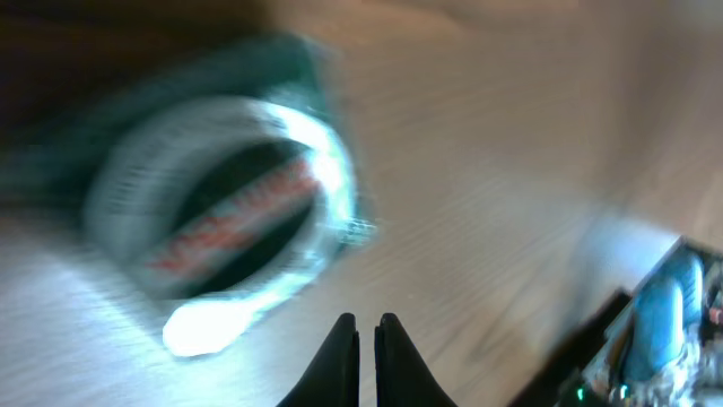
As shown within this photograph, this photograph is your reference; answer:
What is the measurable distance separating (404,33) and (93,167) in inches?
4.05

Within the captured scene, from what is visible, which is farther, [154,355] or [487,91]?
[487,91]

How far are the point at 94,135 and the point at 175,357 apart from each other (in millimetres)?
74

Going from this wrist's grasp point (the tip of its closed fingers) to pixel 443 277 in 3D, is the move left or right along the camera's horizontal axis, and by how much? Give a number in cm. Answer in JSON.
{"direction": "right", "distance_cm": 4.5}

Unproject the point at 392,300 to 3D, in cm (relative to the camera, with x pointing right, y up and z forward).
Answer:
(1.4, -4.7, 18.0)

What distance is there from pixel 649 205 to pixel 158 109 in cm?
52.9

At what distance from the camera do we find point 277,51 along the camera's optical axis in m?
0.103

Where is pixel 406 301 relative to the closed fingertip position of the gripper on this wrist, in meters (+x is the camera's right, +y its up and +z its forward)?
(0.022, -0.016, 0.093)

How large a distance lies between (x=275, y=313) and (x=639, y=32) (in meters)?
0.298

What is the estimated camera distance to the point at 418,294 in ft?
0.635

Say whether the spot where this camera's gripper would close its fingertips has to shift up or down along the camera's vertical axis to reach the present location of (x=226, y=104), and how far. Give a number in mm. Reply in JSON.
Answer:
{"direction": "up", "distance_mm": 60}

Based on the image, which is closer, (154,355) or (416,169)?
(154,355)

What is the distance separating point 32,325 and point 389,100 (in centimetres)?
12.2

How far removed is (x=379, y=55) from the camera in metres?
0.125

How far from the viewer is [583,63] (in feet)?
0.711

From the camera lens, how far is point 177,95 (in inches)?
3.51

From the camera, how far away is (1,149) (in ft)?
0.247

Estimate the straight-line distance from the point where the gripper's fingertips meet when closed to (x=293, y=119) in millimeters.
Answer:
65

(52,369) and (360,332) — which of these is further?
(360,332)

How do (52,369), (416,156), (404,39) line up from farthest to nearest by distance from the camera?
(416,156)
(404,39)
(52,369)

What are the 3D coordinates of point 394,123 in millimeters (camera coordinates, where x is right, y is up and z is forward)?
(12, 31, 141)

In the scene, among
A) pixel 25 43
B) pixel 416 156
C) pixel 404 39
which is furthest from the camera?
pixel 416 156

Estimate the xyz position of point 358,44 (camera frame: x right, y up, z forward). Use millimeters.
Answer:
(-2, 52, 119)

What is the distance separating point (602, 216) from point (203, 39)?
372 mm

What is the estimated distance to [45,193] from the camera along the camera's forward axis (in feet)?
0.269

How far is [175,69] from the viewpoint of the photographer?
0.089 metres

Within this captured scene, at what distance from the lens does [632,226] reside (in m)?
0.429
